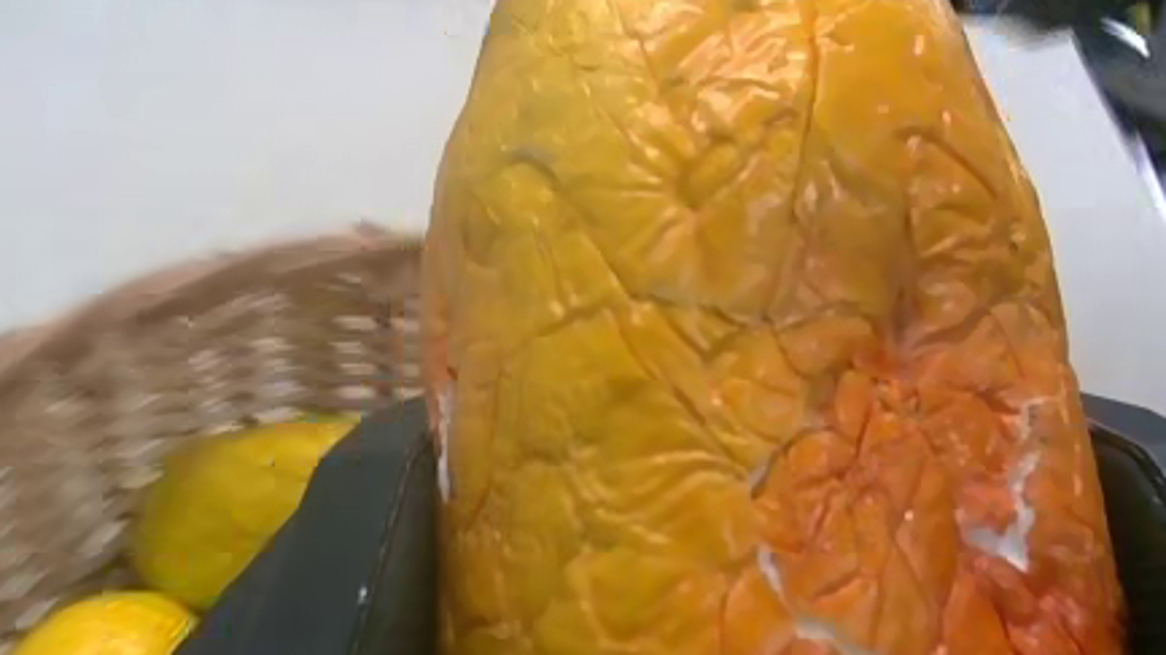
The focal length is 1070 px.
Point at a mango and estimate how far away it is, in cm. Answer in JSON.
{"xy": [782, 473], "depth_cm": 6.7}
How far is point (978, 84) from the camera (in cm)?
8.3
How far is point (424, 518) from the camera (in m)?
0.076
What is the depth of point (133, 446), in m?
0.258
